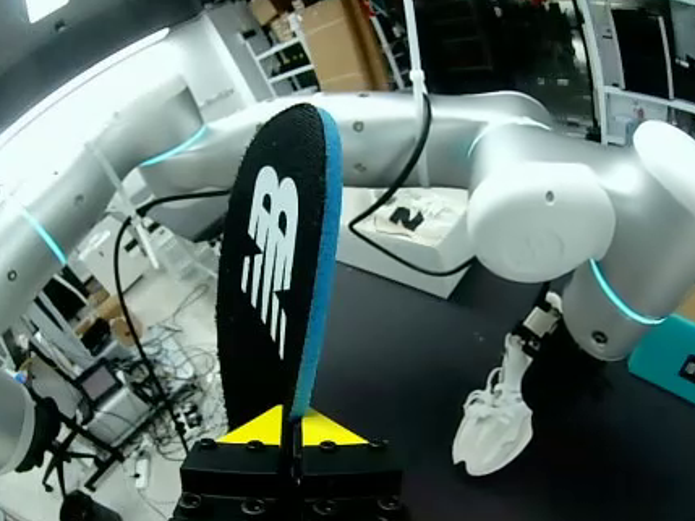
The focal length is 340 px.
1. checking depth order, the point at (517, 350) or the point at (498, 293) nearer the camera?
The point at (517, 350)
2. Estimate the distance between the camera and the point at (480, 86).
~4.11 m
3. Tell me the distance between the point at (517, 350) and the point at (498, 293).
~0.29 m
4. Which is farther out, the point at (193, 313) or the point at (457, 194)?
The point at (193, 313)
